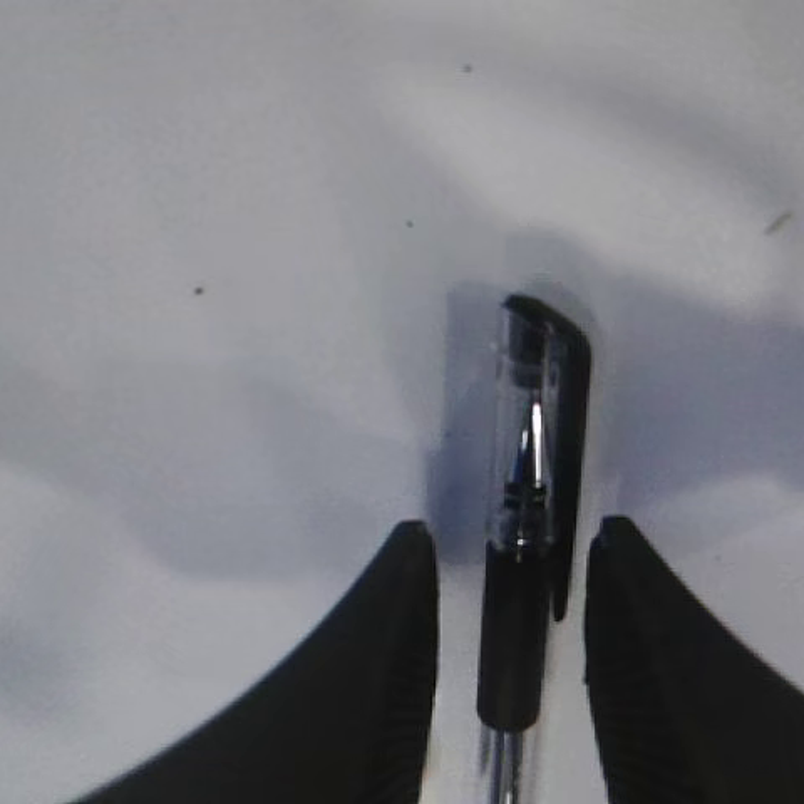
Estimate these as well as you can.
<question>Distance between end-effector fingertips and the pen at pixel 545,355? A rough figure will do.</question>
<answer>0.03 m</answer>
